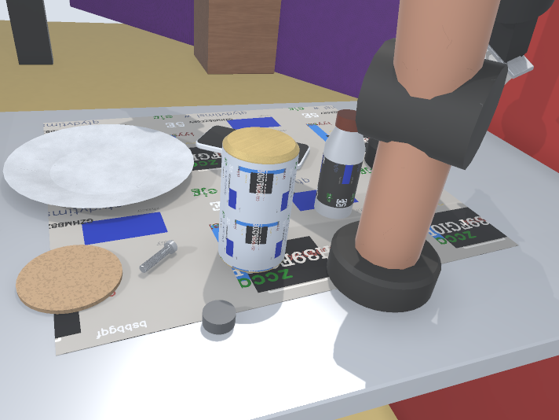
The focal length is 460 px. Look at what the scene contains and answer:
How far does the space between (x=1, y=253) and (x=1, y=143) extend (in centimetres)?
24.0

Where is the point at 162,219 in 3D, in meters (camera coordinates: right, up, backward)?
(-0.125, -0.010, -0.489)

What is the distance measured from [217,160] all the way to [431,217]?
1.045ft

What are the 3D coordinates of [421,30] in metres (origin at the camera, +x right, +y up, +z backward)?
(0.087, 0.110, -0.285)

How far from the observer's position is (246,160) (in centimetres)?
36.6

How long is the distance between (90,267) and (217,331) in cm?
13.5

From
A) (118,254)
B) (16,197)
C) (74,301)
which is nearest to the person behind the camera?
(74,301)

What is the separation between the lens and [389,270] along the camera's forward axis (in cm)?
40.1

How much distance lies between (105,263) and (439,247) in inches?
13.46

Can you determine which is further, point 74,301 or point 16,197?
point 16,197

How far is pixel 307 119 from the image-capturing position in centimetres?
77.3

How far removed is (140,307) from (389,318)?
213 mm

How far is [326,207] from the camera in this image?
20.51 inches

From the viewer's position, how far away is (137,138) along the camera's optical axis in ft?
2.038

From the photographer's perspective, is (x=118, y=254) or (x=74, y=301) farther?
(x=118, y=254)

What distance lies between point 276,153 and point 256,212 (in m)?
0.054

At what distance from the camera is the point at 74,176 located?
0.536 metres

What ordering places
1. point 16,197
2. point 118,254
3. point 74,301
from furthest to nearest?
point 16,197, point 118,254, point 74,301

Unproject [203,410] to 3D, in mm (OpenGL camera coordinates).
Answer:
(-51, -136, -311)

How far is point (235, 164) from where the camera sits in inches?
14.71

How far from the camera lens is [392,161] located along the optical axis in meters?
0.358

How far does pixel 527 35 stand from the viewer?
471 mm
